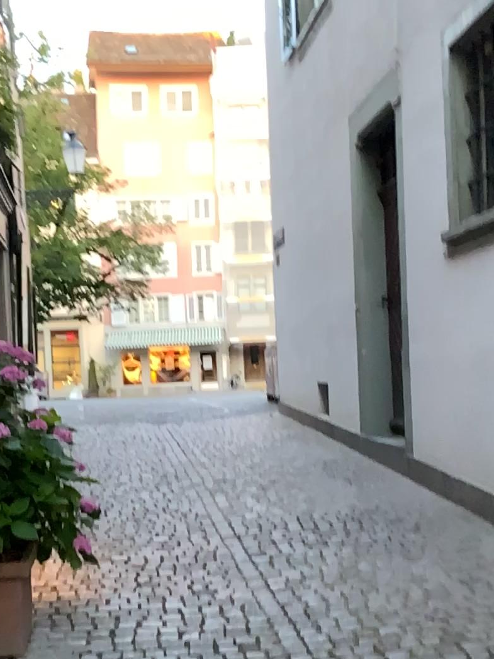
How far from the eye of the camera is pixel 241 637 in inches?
162

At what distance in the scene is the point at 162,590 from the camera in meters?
4.81

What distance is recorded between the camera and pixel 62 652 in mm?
4004

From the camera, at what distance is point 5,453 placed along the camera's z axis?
4.04 meters

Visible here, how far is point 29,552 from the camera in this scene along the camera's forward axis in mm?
4171

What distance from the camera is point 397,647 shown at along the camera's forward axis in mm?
3925
